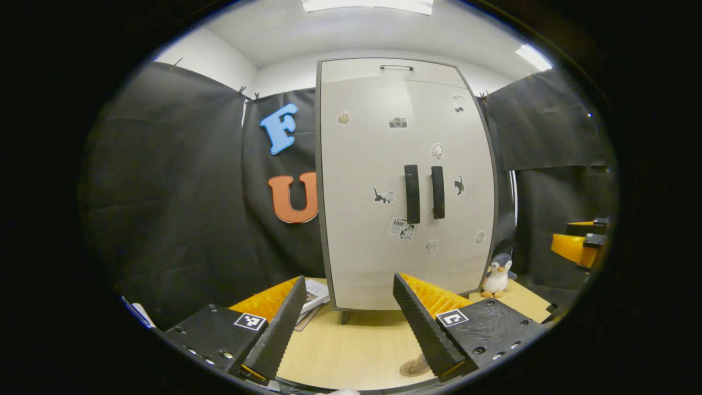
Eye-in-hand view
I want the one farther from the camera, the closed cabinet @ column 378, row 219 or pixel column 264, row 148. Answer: It would be pixel column 264, row 148.
